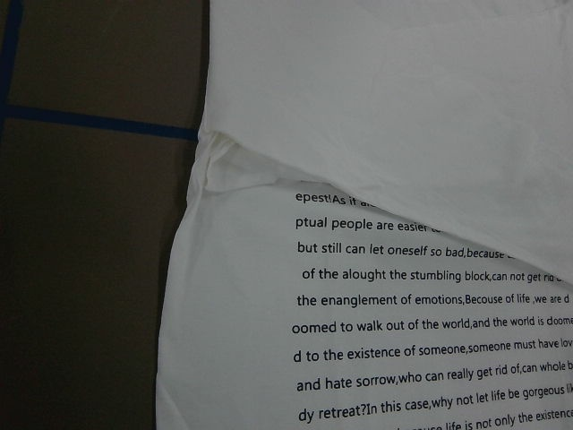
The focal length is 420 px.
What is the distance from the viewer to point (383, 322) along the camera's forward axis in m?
0.37

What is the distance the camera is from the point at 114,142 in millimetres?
330

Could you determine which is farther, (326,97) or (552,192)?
(552,192)

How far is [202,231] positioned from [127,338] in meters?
0.10

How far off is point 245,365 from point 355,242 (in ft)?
0.47

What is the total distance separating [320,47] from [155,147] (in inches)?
7.50

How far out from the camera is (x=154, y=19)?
1.179 feet

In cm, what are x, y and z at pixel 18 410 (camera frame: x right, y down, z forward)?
(-18.1, 13.0, 27.8)

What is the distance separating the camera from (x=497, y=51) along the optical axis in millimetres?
482

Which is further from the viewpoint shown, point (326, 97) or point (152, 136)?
point (326, 97)

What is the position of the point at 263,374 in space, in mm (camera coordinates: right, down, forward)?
(-19, 125, 332)

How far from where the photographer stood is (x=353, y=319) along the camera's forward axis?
364 millimetres

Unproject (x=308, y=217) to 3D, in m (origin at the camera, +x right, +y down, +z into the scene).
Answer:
(0.019, 0.000, 0.369)

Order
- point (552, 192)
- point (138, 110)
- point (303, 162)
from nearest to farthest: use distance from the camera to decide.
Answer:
point (138, 110) → point (303, 162) → point (552, 192)

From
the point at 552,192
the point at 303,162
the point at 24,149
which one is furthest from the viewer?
the point at 552,192

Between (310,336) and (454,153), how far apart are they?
0.24 meters

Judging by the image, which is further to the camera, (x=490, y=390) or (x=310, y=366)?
(x=490, y=390)

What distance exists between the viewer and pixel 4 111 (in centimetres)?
30.9

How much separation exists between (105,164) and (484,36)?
1.429 feet

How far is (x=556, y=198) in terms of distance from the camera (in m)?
0.47

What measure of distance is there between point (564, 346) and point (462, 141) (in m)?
0.24

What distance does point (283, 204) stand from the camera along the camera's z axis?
1.195 ft

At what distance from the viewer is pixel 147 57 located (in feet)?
1.15
